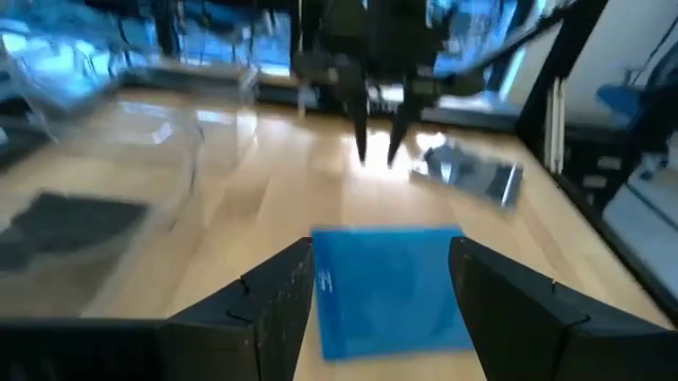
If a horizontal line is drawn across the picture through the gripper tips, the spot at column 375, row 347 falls below it.
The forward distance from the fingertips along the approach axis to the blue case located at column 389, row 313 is 14.6 cm.
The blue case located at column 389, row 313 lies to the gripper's right.
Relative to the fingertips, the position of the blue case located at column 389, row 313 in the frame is lower.
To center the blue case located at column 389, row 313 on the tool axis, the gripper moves 3.0 cm right and 14.2 cm down.
